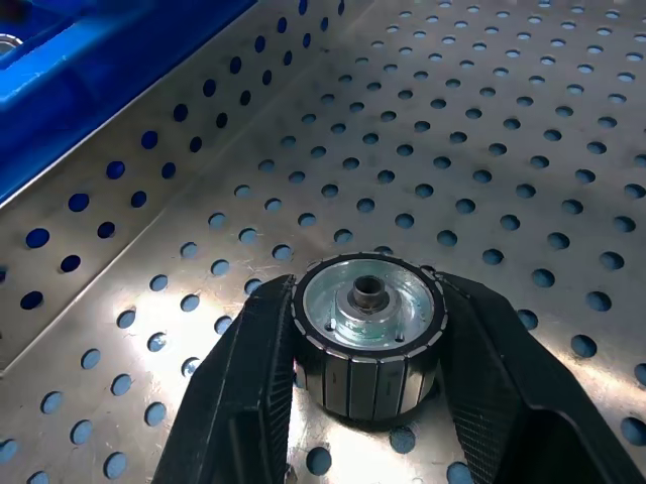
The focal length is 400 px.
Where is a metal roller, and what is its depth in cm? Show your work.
Pixel: (368, 312)
Opposite edges: (369, 253), (369, 419)
Size in the image = 419 - 253 = 166 px
Actual size ≈ 3.8 cm
Distance = focal length · actual size / size in the image = 400 · 3.8 / 166 = 9.2 cm
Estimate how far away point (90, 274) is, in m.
0.146
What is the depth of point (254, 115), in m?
0.188
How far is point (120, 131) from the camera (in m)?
0.134
